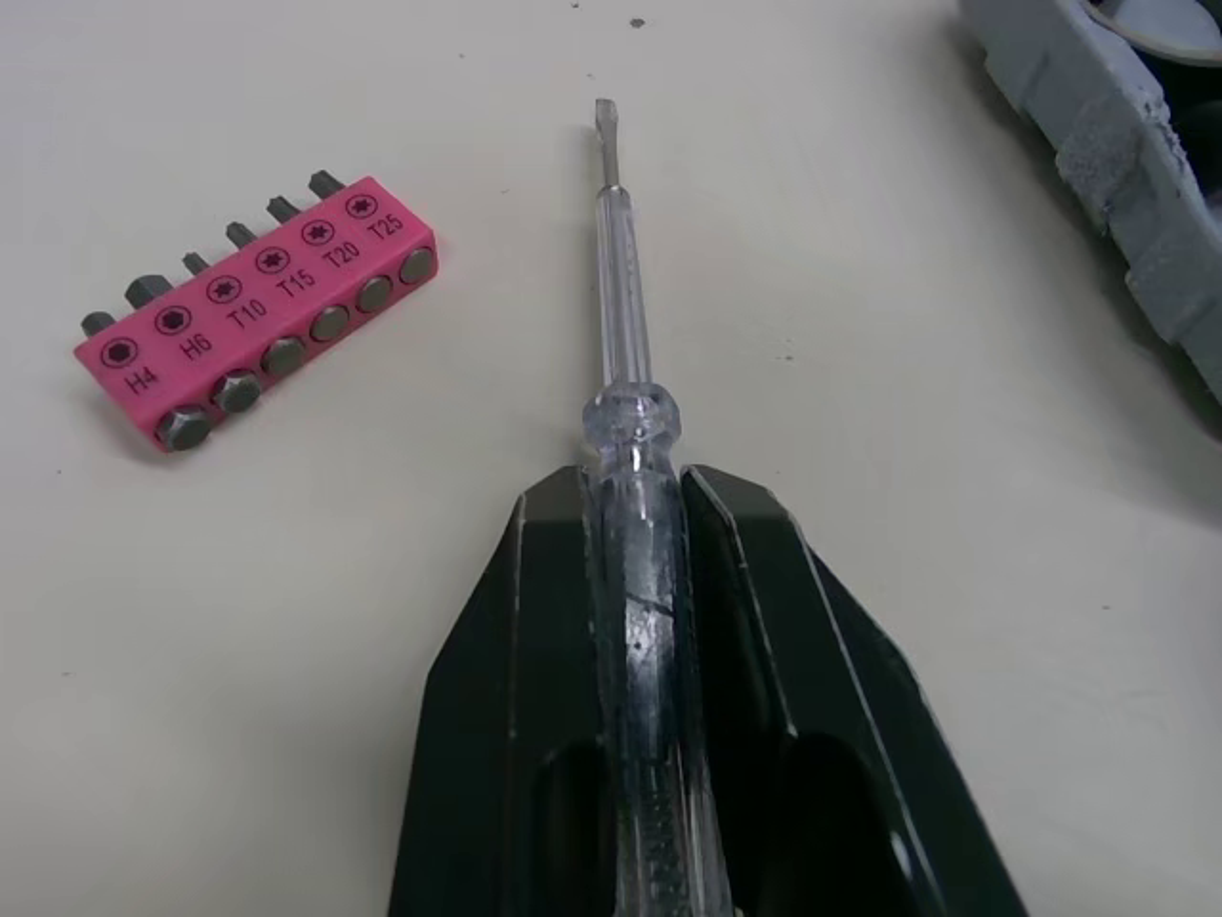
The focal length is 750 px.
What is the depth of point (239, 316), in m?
0.12
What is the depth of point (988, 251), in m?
0.14
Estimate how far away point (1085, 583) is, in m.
0.10
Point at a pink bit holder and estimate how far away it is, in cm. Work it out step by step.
Location: (258, 308)
Endpoints: (113, 400), (397, 199)
Apparent span = √((397 − 113)² + (400 − 199)²) = 348 px
Physical span ≈ 5.5 cm
Distance from the camera = focal length × physical span ÷ apparent span = 750 × 5.5 ÷ 348 = 11.9 cm
